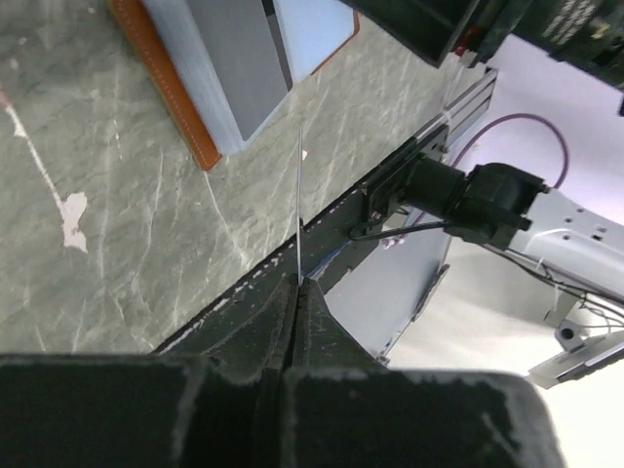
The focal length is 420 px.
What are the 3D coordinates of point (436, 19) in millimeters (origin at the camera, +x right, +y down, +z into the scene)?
(69, -118, 231)

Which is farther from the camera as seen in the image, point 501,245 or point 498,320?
point 498,320

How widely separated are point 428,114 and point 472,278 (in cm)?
78.6

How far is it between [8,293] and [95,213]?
2.02 inches

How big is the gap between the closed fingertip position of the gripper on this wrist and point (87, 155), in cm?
12.1

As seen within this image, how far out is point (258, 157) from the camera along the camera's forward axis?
0.951 ft

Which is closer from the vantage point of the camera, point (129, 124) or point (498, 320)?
point (129, 124)

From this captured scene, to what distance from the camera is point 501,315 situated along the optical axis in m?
1.18

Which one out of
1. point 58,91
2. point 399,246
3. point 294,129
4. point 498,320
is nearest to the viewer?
point 58,91

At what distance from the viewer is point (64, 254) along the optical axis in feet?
0.67

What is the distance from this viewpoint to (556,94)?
62.7 cm

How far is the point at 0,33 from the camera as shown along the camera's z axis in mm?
148

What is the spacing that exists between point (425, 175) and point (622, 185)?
1.222 feet

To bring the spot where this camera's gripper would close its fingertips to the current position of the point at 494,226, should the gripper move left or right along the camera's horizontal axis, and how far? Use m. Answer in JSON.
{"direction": "right", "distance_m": 0.196}

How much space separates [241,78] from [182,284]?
0.457ft

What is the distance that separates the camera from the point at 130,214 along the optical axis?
22.4 centimetres

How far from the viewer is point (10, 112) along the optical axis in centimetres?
16.1

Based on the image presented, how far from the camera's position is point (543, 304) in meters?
1.08

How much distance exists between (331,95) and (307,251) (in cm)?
14.8

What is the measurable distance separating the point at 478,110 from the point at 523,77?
0.08 m

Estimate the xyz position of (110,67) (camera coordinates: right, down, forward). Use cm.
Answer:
(-8.8, -7.2, 18.4)

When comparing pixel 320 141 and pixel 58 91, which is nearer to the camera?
pixel 58 91

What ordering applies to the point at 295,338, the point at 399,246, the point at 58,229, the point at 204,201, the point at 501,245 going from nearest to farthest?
the point at 295,338 → the point at 58,229 → the point at 204,201 → the point at 501,245 → the point at 399,246

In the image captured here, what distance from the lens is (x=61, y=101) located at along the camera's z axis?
17.4 centimetres

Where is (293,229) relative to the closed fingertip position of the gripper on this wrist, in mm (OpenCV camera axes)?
(-12, -22, 220)

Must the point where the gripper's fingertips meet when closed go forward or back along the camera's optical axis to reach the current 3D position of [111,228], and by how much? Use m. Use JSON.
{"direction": "forward", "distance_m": 0.070}

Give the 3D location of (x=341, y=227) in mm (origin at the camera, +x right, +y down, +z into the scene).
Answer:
(32, -7, 446)
